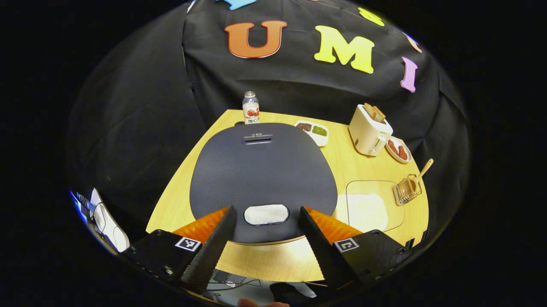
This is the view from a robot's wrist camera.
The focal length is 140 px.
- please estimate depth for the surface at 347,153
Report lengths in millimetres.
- 492 millimetres
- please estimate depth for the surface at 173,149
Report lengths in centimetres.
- 69.6 centimetres
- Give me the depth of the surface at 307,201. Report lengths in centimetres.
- 15.7 centimetres
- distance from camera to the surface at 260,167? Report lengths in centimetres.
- 19.2 centimetres
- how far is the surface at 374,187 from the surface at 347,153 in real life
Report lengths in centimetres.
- 19.6 centimetres
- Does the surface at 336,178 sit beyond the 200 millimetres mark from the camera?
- Yes
